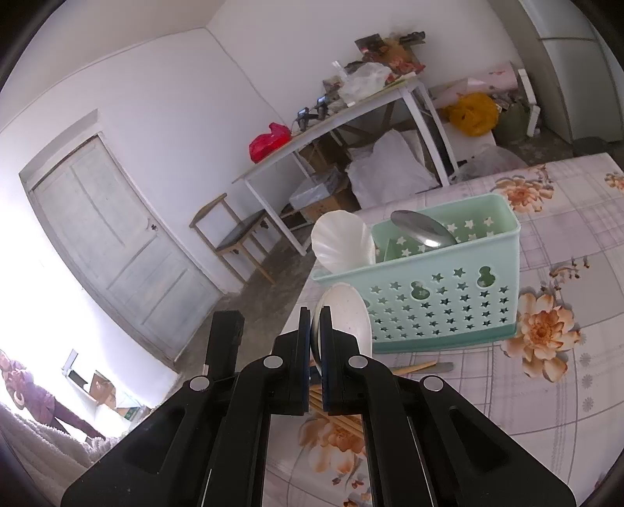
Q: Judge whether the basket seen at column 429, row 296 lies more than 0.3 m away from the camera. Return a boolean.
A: false
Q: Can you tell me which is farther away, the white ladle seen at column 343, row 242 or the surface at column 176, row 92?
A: the surface at column 176, row 92
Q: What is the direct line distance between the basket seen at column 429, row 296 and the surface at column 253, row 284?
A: 1.75 m
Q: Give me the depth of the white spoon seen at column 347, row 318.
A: 0.12 m
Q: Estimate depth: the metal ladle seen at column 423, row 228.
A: 0.18 m
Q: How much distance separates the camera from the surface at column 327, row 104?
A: 1.17 m
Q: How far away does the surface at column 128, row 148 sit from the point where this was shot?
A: 1.35 m
